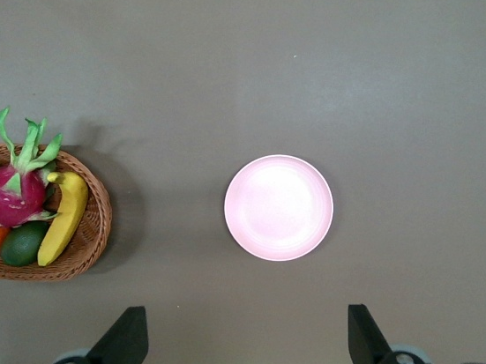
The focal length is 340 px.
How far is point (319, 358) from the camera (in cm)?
68.6
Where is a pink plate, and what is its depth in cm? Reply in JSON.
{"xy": [279, 208], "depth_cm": 63.0}
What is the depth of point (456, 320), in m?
0.664
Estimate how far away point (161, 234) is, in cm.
65.7
